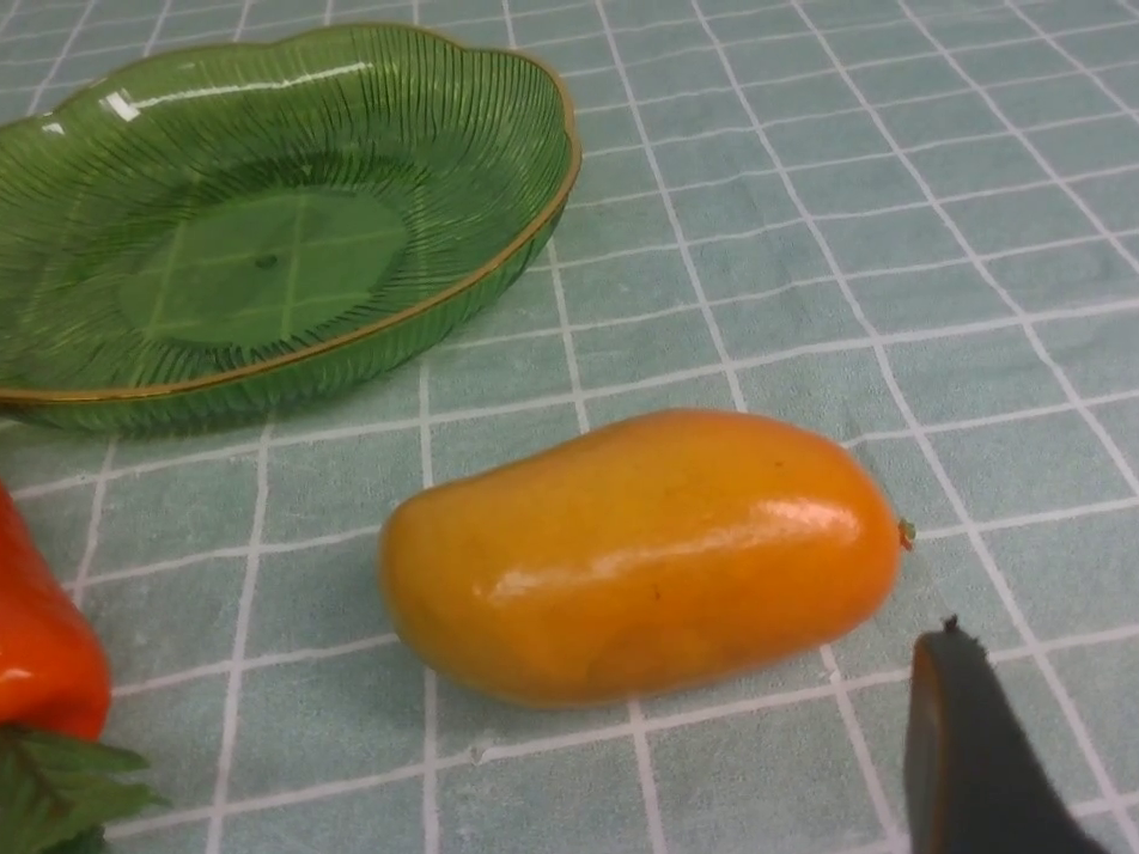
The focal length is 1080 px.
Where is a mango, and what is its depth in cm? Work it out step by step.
Location: (628, 566)
Opposite edges: (399, 636), (876, 485)
Span in pixels = sqrt((876 - 399)^2 + (636 - 485)^2) = 500 px
Actual span: about 11.2 cm
Distance from the camera = focal length * actual span / span in pixels = 1080 * 11.2 / 500 = 24.2 cm
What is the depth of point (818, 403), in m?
0.33
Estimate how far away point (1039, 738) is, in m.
0.24
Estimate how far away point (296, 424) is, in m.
0.34
